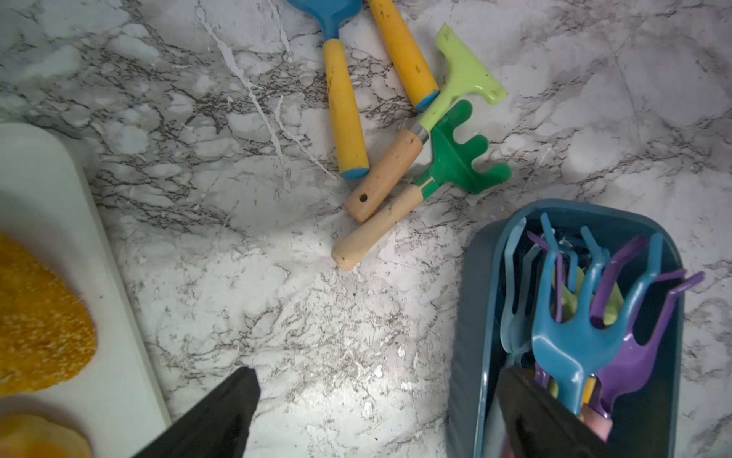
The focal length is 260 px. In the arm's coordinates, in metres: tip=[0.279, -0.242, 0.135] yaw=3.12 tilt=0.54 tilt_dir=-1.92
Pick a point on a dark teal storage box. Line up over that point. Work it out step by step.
Dark teal storage box: pixel (644, 417)
Spot straight below the gripper: (346, 302)
Gap right in the image ≈ 0.229 m
Gap up in the image ≈ -0.083 m
Image right, in the arm's axes = (cos(yaw), sin(yaw)) = (cos(3.12), sin(3.12)) = (-1.000, 0.022)
Image up, in the arm's axes = (-sin(yaw), cos(yaw)) = (-0.022, -1.000)
Move = gap right · image right + gap up · image up = 0.229 · (-1.000, 0.022) + (-0.083) · (-0.022, -1.000) = (-0.227, 0.088) m
Goal = tip + move = (0.279, -0.242) + (-0.227, 0.088) = (0.052, -0.154) m
Distance to move = √((-0.227)² + 0.088²) = 0.243 m
Lined up before the move (within 0.02 m)? 0.243 ≥ 0.02, so no
